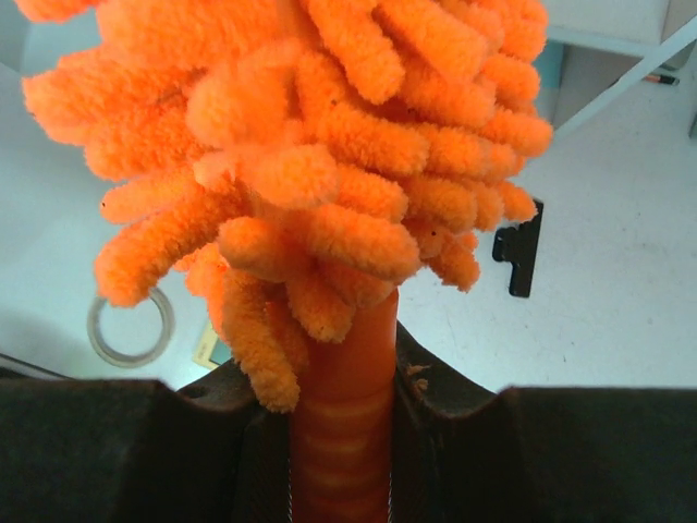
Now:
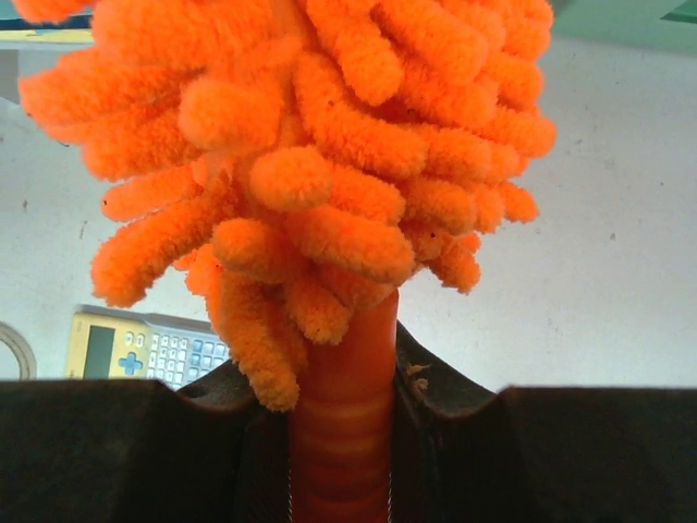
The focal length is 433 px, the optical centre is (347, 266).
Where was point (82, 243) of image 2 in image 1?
hidden
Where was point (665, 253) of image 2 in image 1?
out of view
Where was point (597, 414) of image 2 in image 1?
on the gripper
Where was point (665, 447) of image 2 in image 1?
on the gripper
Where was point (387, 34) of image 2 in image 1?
moved
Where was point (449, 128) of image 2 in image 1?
moved
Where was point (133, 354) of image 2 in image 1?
hidden
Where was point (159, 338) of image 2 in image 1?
hidden
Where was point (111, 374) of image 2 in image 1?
hidden
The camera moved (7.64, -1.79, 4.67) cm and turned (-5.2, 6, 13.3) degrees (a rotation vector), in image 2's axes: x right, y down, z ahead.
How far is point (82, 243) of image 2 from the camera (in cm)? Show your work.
Same point in image 1: hidden, so can't triangulate
Depth ≈ 40.1 cm
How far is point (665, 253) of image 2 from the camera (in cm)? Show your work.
Same point in image 1: out of view, so can't triangulate
Depth ≈ 43.1 cm
